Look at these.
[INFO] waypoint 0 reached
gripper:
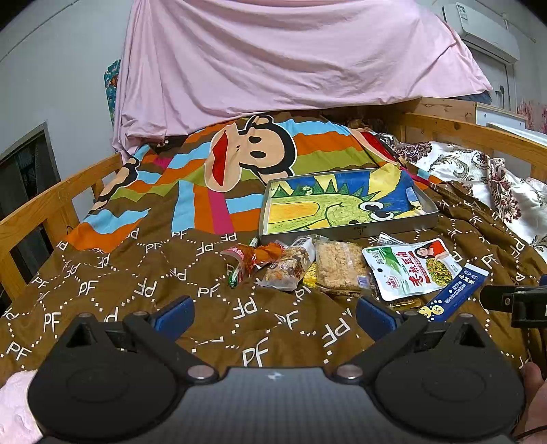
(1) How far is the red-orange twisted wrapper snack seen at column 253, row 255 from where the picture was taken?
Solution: 15.8 inches
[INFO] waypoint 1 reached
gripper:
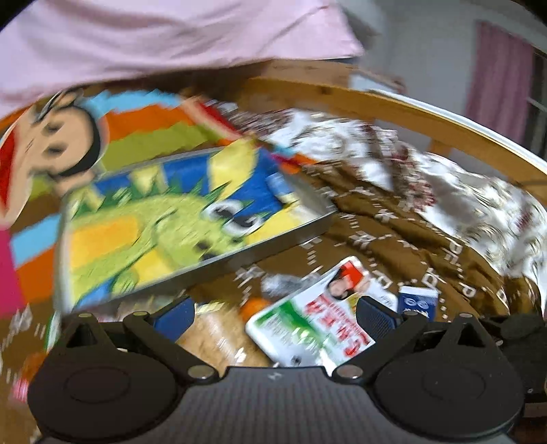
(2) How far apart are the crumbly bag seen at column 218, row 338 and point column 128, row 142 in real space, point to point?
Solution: 17.2 inches
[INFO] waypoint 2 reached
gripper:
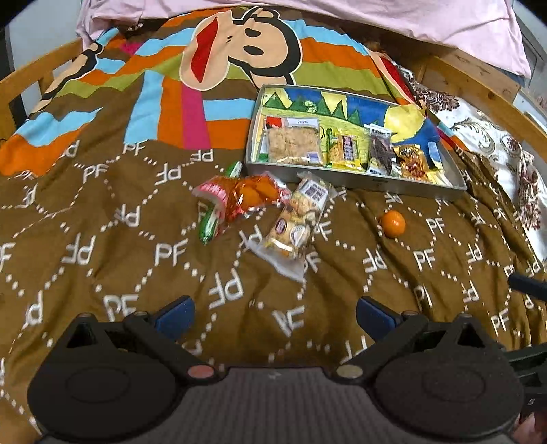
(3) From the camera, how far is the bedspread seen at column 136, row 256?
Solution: 8.2 inches
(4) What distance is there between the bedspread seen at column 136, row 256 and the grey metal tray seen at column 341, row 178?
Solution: 10.5 inches
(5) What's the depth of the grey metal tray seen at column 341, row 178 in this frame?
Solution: 13.0 inches
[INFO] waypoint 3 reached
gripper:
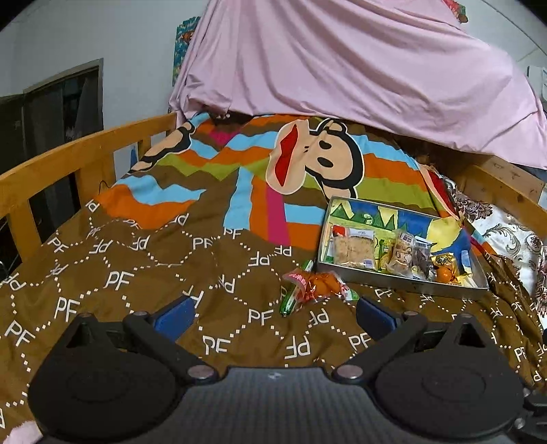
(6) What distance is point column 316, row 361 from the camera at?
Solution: 10.4 inches
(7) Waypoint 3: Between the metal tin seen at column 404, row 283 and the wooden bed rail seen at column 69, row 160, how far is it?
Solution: 25.3 inches
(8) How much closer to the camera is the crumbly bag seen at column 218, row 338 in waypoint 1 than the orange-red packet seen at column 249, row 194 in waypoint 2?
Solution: 3.3 inches
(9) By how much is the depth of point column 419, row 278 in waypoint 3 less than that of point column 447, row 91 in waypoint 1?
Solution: 50.3 inches
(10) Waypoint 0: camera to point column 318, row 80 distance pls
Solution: 31.0 inches
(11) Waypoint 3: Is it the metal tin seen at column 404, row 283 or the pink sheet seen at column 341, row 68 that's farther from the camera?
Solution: The pink sheet
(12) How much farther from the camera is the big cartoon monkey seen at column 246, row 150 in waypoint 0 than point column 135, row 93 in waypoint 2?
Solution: 16.5 inches
